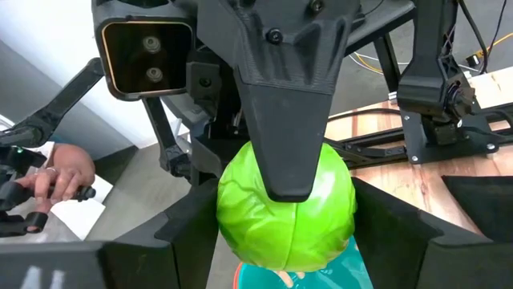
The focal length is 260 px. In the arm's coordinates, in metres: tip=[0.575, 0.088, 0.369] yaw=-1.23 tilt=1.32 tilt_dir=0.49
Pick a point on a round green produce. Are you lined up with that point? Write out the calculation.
Round green produce: at (284, 236)
Where the gripper would land, going straight down: (285, 189)
Gap right in the picture ≈ 0.001 m
Gap up in the picture ≈ -0.028 m
Picture right, in the arm's axes = (cos(yaw), sin(yaw)) = (cos(-1.23), sin(-1.23)) = (0.334, -0.942)
Picture up, in the arm's axes = (-sin(yaw), cos(yaw)) = (0.942, 0.334)
Move = gap right × picture right + gap up × picture up = 0.001 × (0.334, -0.942) + (-0.028) × (0.942, 0.334) = (-0.026, -0.010) m
New position = tip + move = (0.575, 0.088) + (-0.026, -0.010) = (0.549, 0.078) m
Distance to move = √((-0.026)² + (-0.010)²) = 0.028 m
Lined up (within 0.02 m)? 0.028 ≥ 0.02, so no
